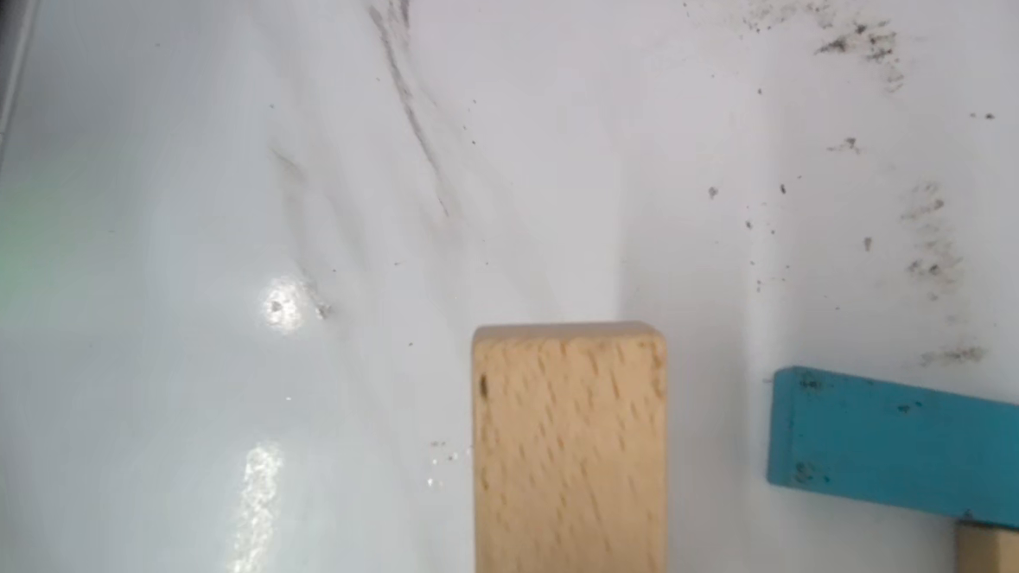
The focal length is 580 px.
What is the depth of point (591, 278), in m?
0.17
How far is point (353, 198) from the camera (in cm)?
16.7
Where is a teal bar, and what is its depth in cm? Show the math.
Pixel: (951, 455)
Edge pixels: (940, 513), (961, 396)
Size in the image = √((961 - 940)² + (513 - 396)²) = 119 px
Real size ≈ 2.9 cm
Distance = focal length × real size / size in the image = 580 × 2.9 / 119 = 14.1 cm
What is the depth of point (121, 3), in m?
0.17
